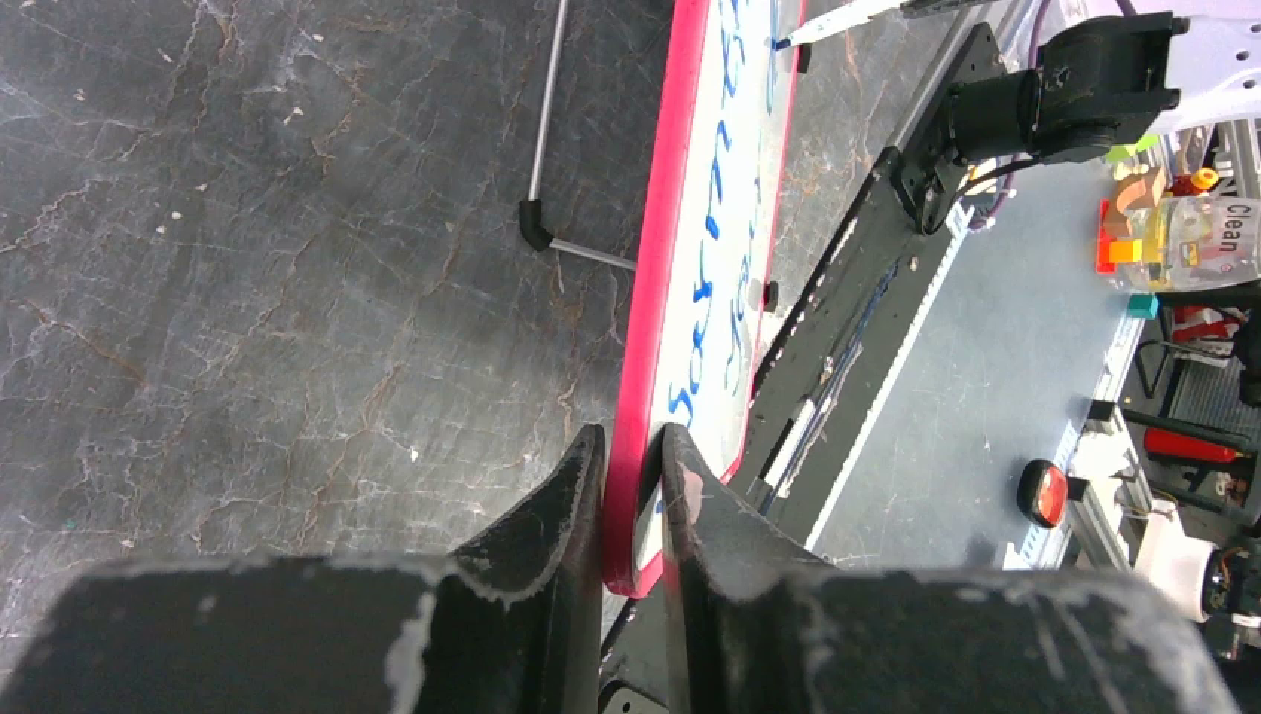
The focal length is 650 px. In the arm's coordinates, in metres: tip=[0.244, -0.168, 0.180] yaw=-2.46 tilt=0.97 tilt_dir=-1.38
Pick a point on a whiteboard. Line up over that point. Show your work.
Whiteboard: pixel (680, 319)
Going straight down, the gripper lands at: (415, 380)
Error right in the image ≈ 0.002 m
Error up in the image ≈ 0.028 m
Image right, in the arm's axes = (cos(yaw), sin(yaw)) = (cos(-2.46), sin(-2.46)) = (-0.777, -0.630)
Image up, in the arm's axes = (-sin(yaw), cos(yaw)) = (0.630, -0.777)
Move = error right * image right + error up * image up = 0.002 * (-0.777, -0.630) + 0.028 * (0.630, -0.777) = (0.016, -0.023) m
New position = tip + move = (0.244, -0.168) + (0.016, -0.023) = (0.260, -0.191) m
Length of the move = sqrt(0.016^2 + (-0.023)^2) = 0.028 m
Lined up before the move (within 0.02 m)? 0.028 >= 0.02, so no
